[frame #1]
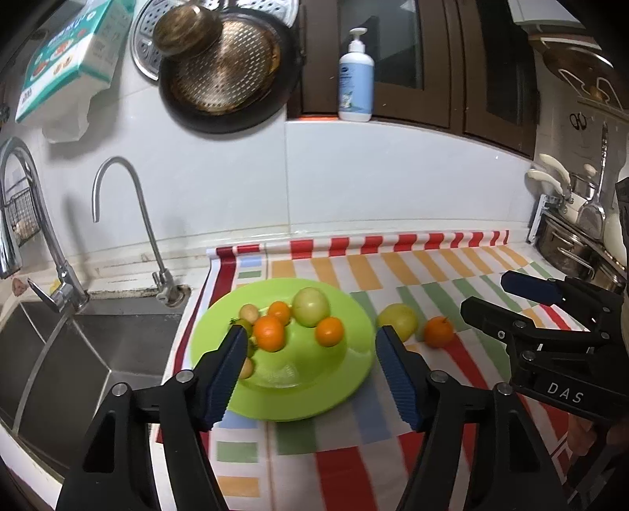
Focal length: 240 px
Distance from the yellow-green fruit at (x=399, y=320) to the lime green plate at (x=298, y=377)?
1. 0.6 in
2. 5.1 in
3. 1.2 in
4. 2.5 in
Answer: 2. 5.1 in
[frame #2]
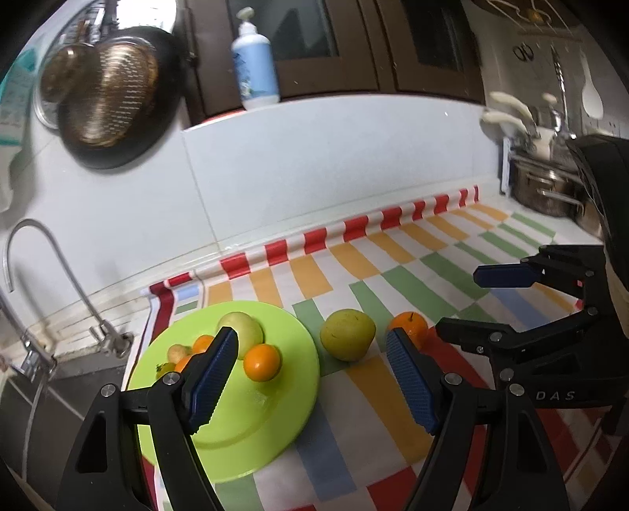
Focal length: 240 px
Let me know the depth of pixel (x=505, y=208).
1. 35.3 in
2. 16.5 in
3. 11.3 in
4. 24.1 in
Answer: 2. 16.5 in
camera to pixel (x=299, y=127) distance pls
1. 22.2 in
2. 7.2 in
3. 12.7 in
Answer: 3. 12.7 in
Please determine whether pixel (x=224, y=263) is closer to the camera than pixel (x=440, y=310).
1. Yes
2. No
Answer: 2. No
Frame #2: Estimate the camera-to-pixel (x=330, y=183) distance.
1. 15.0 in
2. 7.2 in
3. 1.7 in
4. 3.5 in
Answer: 1. 15.0 in
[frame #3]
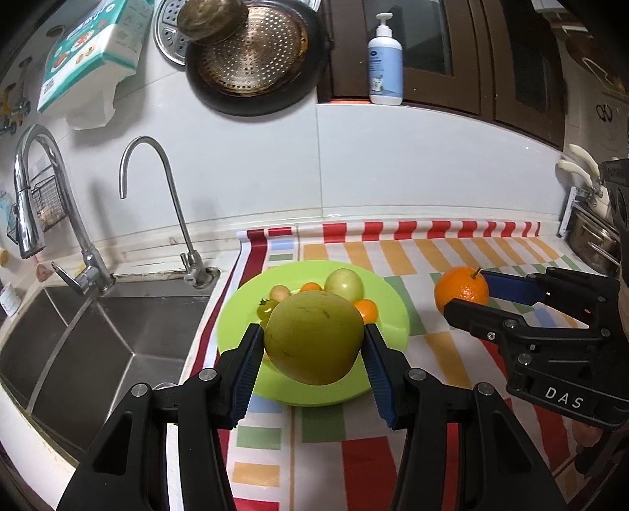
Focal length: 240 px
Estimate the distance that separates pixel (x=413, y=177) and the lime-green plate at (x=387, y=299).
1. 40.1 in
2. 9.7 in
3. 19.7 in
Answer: 2. 9.7 in
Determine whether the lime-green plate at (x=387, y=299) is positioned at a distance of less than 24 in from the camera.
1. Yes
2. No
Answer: 1. Yes
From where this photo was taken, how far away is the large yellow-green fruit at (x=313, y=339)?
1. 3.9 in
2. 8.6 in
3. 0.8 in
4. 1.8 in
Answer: 1. 3.9 in
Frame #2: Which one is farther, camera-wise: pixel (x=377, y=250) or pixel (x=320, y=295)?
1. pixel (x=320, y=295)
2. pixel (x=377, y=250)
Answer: 2. pixel (x=377, y=250)
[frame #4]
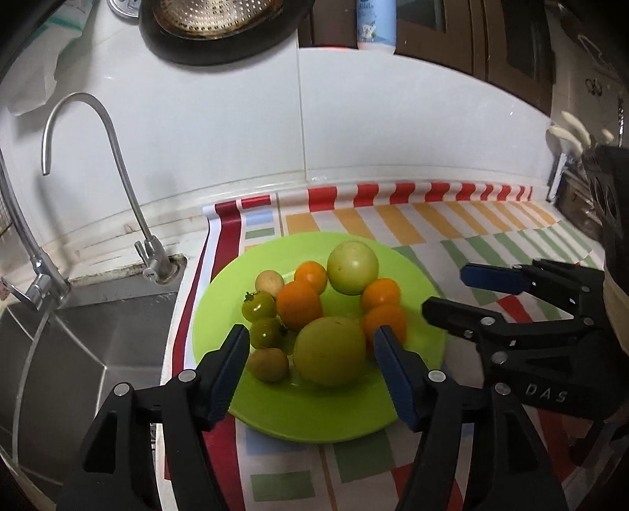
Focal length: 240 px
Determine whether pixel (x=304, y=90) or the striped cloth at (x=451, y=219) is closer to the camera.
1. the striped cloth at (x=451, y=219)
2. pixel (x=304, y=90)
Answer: 2. pixel (x=304, y=90)
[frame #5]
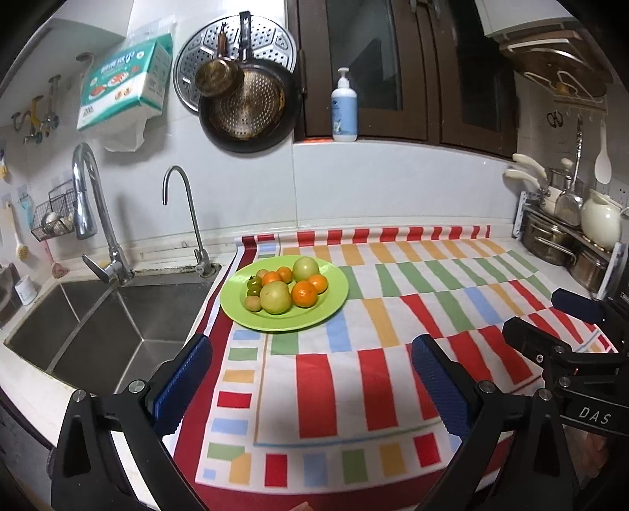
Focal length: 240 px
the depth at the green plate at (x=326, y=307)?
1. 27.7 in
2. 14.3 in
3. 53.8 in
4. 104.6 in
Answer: 2. 14.3 in
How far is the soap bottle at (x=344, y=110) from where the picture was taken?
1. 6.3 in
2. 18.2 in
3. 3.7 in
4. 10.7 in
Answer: 2. 18.2 in
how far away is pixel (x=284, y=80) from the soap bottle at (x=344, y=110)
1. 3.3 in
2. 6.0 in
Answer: 2. 6.0 in
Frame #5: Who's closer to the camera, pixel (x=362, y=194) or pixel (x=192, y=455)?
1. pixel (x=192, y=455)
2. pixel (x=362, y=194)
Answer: 1. pixel (x=192, y=455)
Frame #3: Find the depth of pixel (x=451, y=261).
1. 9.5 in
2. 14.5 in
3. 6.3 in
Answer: 2. 14.5 in
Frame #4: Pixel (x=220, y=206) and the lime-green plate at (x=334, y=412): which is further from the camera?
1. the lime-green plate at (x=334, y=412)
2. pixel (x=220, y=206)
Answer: 2. pixel (x=220, y=206)
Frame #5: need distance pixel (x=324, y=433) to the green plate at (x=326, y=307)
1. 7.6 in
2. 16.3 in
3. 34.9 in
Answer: 1. 7.6 in
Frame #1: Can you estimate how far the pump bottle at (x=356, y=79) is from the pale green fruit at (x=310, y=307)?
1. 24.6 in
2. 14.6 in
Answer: 2. 14.6 in
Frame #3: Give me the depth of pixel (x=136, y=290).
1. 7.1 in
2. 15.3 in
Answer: 2. 15.3 in
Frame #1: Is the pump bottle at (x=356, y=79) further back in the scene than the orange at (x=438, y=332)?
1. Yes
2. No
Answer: 1. Yes
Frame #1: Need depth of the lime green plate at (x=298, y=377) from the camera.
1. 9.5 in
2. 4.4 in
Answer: 1. 9.5 in
